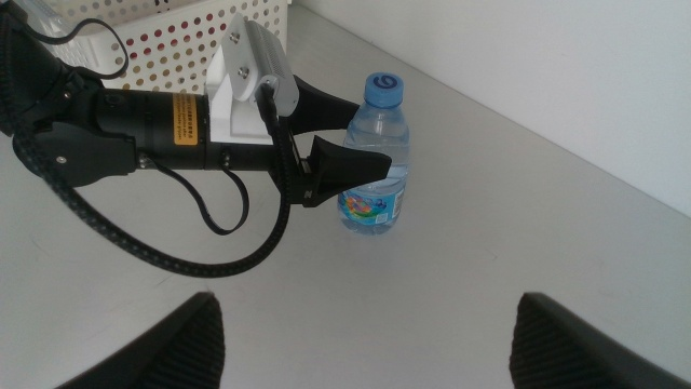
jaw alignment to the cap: 25 millimetres to the right, then 17 millimetres up
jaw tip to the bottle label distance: 346 millimetres
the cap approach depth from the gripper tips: 308 millimetres
